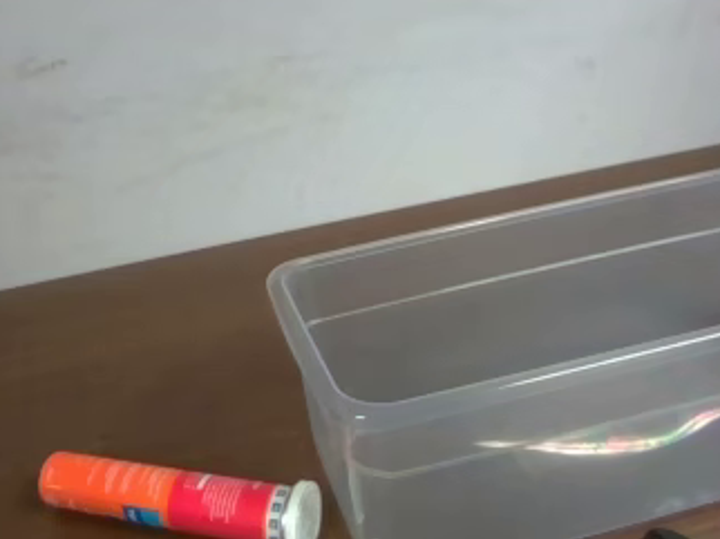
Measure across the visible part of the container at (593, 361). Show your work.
Actual size ≈ 16.2 cm
Edge pixels: (622, 191), (691, 505)
Size in pixels = √((691 − 622)² + (505 − 191)²) = 321 px
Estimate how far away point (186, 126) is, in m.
0.597
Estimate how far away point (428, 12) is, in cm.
59.3
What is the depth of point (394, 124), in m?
0.632
